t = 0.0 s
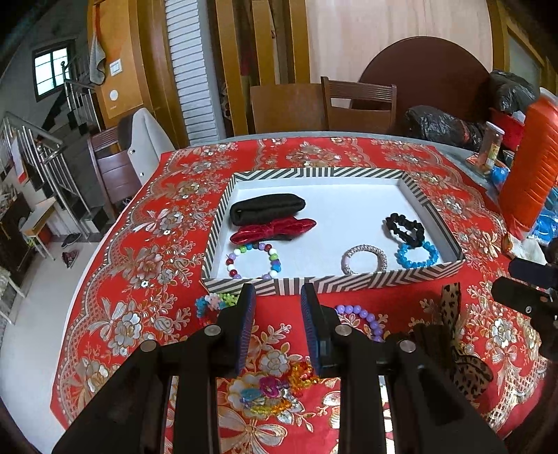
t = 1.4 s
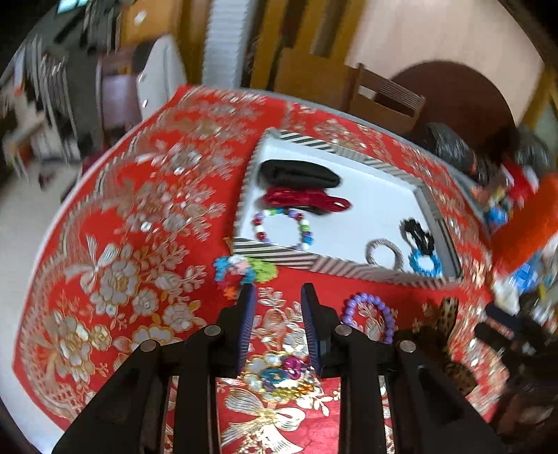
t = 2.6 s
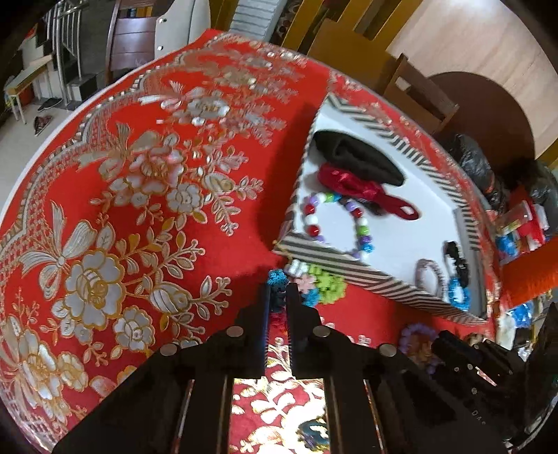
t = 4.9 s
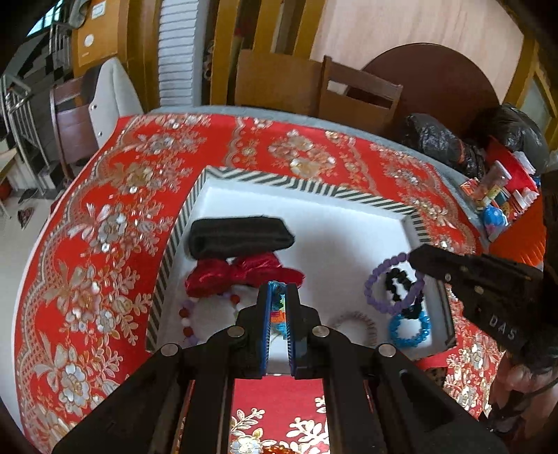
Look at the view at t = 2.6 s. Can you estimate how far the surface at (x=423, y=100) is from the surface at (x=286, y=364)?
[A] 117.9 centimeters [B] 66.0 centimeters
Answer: A
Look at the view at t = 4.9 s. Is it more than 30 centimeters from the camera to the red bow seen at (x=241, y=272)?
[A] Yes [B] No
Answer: B
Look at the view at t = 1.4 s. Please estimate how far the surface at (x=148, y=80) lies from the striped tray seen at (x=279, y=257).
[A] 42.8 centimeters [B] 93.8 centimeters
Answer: B
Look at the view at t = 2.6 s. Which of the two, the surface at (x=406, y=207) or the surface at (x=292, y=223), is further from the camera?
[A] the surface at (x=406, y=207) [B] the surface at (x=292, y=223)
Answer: A
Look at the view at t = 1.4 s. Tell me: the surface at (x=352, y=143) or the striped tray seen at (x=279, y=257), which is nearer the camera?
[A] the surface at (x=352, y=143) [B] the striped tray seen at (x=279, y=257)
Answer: B
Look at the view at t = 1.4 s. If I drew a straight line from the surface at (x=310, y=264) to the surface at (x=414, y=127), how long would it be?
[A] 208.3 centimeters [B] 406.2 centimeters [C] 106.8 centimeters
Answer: C
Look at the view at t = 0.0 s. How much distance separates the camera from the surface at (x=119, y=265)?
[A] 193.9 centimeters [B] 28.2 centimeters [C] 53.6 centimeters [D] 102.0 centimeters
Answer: B
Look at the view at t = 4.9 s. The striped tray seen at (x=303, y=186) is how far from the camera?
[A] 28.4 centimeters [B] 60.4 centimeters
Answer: A
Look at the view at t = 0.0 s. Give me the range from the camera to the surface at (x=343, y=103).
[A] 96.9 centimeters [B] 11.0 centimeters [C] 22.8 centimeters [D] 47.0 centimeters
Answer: A
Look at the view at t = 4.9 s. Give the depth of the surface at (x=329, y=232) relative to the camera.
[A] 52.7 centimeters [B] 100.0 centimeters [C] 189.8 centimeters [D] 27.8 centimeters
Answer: D
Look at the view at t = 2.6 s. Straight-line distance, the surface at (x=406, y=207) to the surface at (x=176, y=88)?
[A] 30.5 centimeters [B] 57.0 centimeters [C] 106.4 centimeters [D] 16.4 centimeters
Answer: A
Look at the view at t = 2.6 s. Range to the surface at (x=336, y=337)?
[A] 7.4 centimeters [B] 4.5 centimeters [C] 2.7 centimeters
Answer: A
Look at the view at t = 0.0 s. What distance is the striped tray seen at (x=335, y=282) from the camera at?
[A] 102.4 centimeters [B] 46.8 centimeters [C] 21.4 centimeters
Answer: C
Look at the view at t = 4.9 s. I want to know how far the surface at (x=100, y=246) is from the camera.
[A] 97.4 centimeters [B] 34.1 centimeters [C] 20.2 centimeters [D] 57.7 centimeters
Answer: C
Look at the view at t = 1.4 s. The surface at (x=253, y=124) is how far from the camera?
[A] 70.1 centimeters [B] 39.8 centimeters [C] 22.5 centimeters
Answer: B
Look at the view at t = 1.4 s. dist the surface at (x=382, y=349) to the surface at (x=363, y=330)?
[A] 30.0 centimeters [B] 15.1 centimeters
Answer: B
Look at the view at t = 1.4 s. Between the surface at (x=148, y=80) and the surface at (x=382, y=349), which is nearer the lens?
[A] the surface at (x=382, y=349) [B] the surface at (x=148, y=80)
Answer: A
